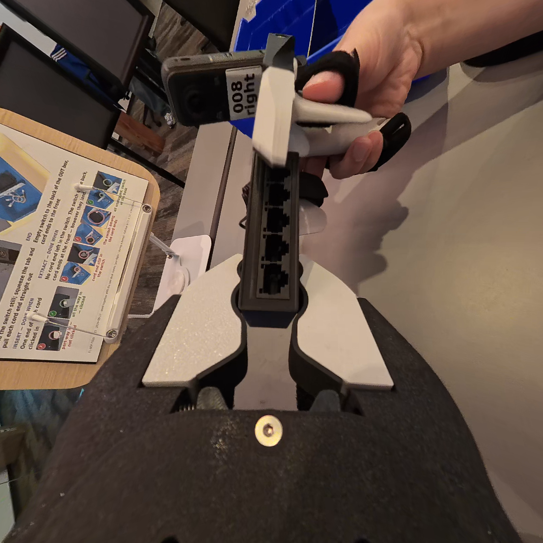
Question: Nearer to camera: the instruction sheet located at <58, 249>, or the black switch located at <272, 238>?
Answer: the black switch

Question: For this image, determine the depth of the grey table located at <440, 264>.
Answer: 23 centimeters

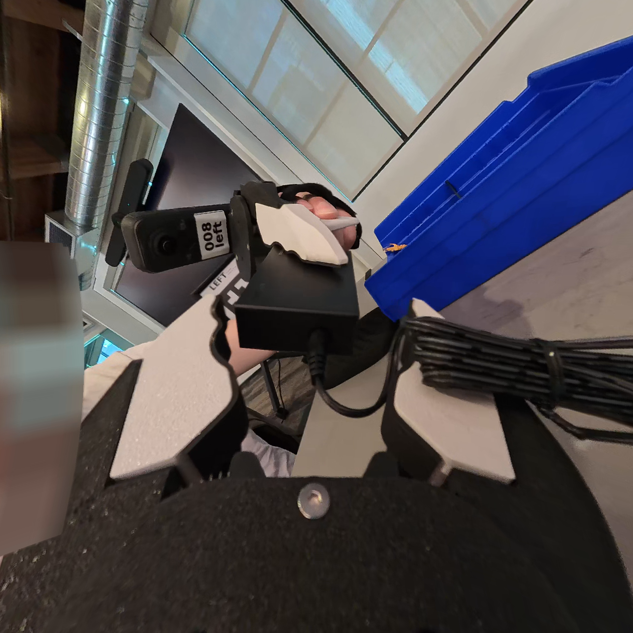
Question: Nearer to camera: the blue bin located at <513, 205>, or the spot at <210, 200>?
Answer: the blue bin located at <513, 205>

Question: For this image, determine the depth of the switch located at <298, 301>.
Answer: 11 centimeters

